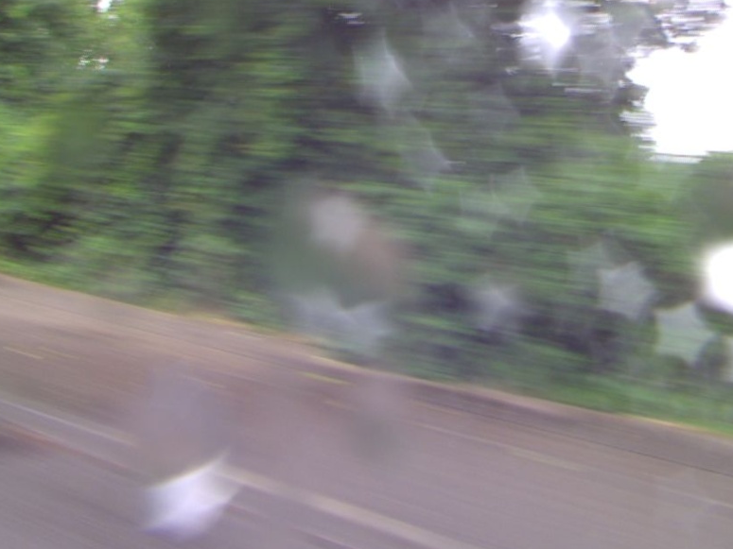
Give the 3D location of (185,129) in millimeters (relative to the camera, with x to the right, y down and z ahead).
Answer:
(-2258, -1770, 11991)

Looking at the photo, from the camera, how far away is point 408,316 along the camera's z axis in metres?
8.73

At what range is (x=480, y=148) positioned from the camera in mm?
9393

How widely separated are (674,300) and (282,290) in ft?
15.1

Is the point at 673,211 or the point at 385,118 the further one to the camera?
the point at 385,118

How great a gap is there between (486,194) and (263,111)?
10.8 feet

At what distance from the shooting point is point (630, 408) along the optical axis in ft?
26.6

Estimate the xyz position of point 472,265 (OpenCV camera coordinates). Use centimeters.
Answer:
(99, -8, 861)

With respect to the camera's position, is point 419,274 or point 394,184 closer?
point 419,274

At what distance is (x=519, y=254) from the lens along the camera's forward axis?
8516 mm

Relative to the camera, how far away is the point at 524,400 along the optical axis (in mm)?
8224

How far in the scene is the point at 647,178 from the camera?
904 cm

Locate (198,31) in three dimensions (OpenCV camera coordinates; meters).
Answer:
(-1.95, -2.74, 11.05)

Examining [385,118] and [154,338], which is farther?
[385,118]

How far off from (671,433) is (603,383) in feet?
2.99

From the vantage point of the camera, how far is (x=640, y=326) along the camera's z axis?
29.2 feet

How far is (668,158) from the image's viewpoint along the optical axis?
32.4 feet

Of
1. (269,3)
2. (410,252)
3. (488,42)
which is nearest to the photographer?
(410,252)

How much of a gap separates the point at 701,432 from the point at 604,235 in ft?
6.19

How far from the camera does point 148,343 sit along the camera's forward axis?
905cm

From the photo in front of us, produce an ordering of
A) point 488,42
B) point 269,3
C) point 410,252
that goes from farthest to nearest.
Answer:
point 269,3, point 488,42, point 410,252

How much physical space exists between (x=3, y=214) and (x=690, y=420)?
9.71 meters

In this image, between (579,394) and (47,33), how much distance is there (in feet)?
43.9
